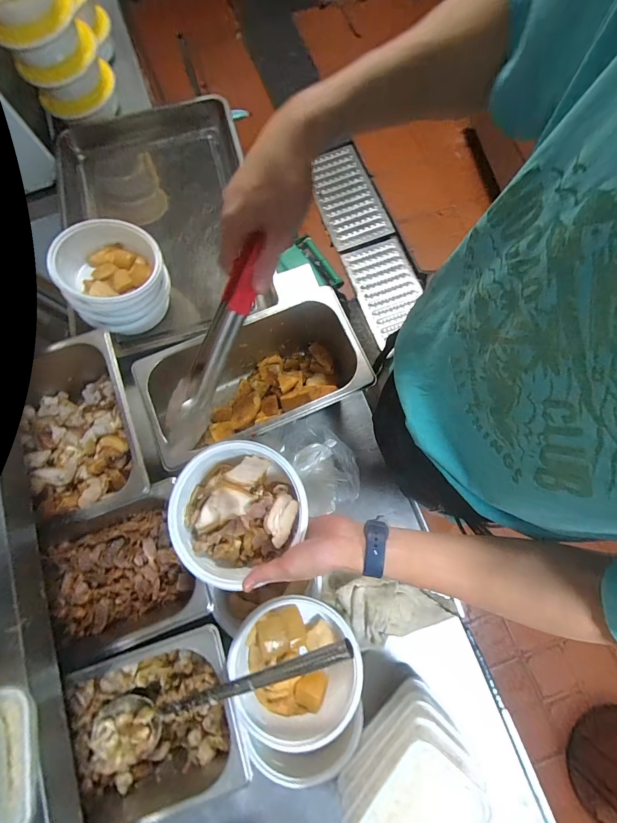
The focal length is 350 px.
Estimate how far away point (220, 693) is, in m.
0.391
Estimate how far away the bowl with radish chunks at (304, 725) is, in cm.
47.7
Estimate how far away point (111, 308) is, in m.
0.575
